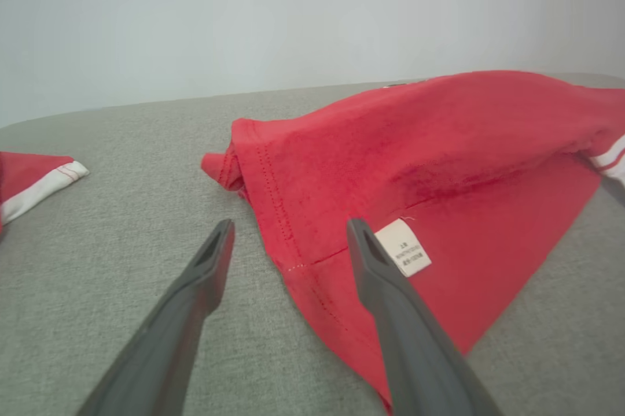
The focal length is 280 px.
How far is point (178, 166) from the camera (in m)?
0.235
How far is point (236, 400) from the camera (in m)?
0.124
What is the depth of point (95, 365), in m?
0.132
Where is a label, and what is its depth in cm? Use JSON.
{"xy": [403, 246], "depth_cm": 16.5}
